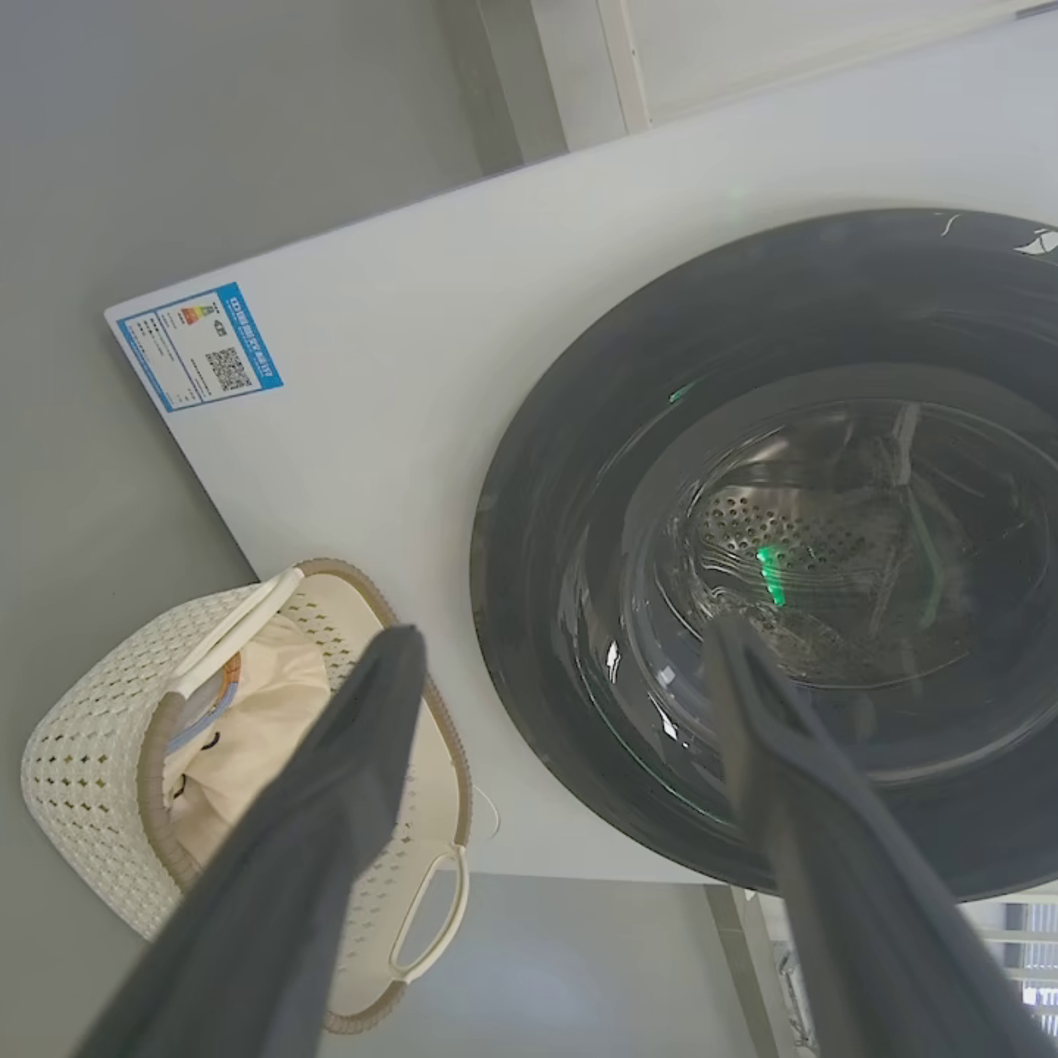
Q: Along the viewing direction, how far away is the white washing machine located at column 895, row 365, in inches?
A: 14.5 in
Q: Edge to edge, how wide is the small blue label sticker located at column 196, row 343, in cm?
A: 6.2 cm
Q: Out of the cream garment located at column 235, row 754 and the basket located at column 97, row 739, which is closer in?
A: the basket
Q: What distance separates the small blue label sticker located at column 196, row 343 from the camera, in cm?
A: 44.5 cm
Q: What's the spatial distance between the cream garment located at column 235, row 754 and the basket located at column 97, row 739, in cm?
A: 9.1 cm
